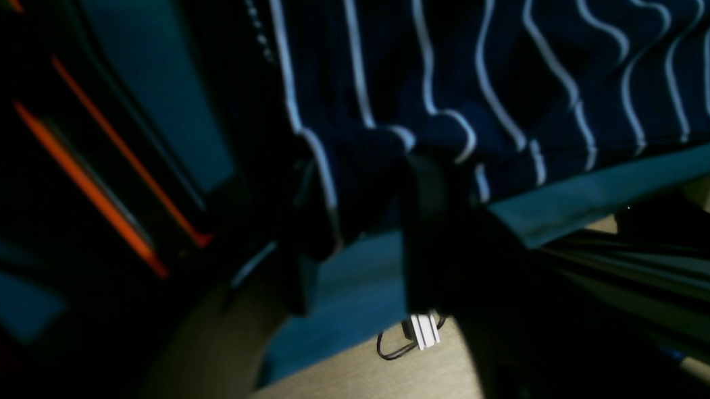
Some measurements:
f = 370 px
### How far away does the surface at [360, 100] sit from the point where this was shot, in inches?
approx. 5.3 in

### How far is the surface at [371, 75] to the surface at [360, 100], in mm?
approx. 10 mm

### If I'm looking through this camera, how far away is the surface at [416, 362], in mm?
approx. 942 mm

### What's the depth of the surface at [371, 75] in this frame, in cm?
approx. 13.5 cm

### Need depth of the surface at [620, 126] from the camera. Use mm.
approx. 161 mm

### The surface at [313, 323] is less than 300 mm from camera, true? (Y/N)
Y

